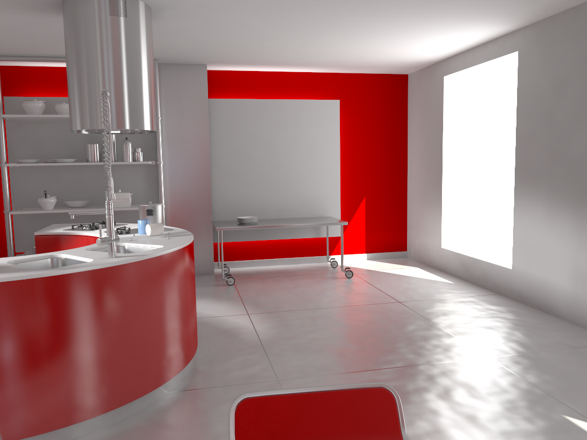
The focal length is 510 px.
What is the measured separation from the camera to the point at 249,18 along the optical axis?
4.27 metres

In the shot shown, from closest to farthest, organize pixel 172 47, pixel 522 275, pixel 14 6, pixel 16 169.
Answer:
1. pixel 14 6
2. pixel 522 275
3. pixel 172 47
4. pixel 16 169

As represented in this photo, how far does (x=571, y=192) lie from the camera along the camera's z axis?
422cm

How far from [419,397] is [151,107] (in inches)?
111

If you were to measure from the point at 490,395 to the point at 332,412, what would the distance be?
7.21 ft

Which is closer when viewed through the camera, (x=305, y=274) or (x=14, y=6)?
(x=14, y=6)

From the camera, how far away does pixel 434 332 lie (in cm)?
412

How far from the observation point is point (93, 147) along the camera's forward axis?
18.5 ft

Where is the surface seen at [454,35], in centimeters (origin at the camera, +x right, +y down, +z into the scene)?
(159, -181, 499)

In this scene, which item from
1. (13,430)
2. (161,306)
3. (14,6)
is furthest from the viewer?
(14,6)

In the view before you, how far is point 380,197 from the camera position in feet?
23.7

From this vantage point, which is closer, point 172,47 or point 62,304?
point 62,304

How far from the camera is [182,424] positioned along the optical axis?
2.71 m

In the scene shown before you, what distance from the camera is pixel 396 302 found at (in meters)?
5.02

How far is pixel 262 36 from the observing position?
16.0ft

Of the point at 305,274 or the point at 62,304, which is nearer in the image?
the point at 62,304

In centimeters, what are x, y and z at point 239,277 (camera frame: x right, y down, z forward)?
(-66, 71, 626)

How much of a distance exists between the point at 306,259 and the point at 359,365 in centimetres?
362

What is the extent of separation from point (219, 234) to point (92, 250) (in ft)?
11.0

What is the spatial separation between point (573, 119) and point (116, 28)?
365 cm

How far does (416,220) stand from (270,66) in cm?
285

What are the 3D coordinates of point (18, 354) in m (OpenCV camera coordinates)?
(-1.28, 0.63, 2.38)

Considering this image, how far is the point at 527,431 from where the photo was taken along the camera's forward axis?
8.47ft
